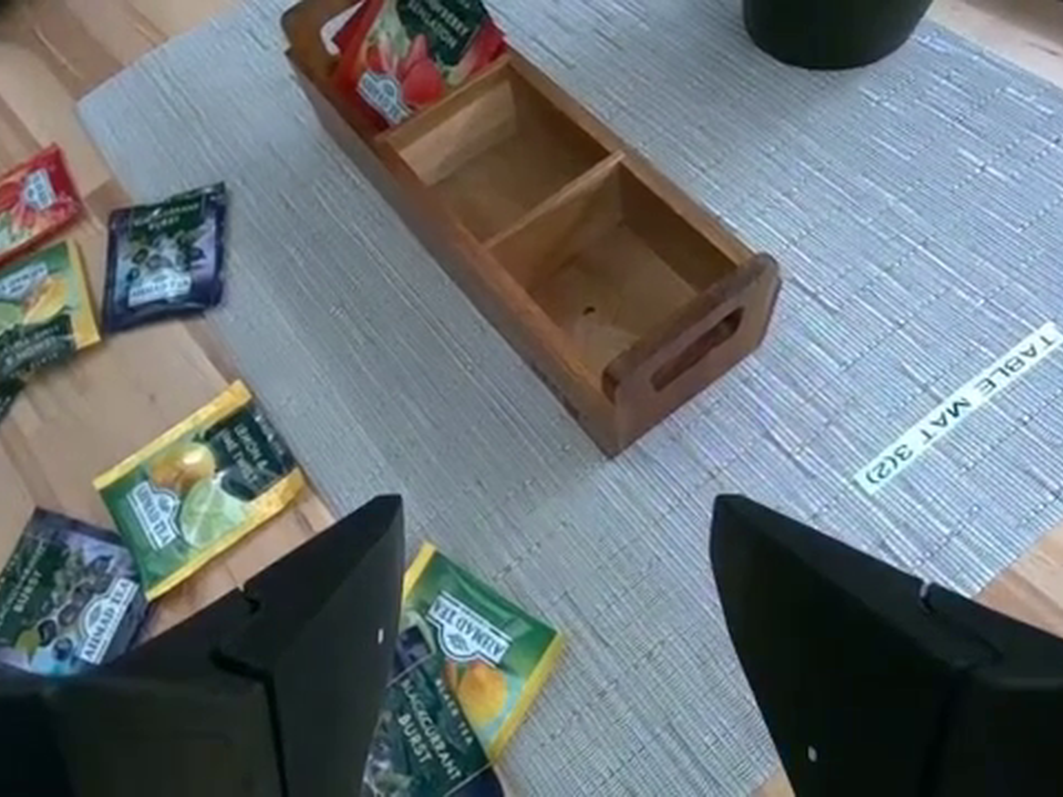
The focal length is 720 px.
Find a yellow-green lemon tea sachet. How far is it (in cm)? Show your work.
Pixel: (211, 479)
Endpoints: (125, 539), (276, 434)
Size in the image = sqrt((276 - 125)^2 + (539 - 434)^2) = 184 px
Real size ≈ 7.4 cm
Depth = focal length * real size / size in the image = 720 * 7.4 / 184 = 29.0 cm
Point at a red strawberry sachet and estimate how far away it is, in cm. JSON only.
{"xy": [5, 218], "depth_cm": 38.7}
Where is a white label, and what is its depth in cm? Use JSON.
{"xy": [1044, 342], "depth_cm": 26.6}
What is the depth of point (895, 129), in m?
0.318
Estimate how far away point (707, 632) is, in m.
0.245
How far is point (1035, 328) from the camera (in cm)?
26.9
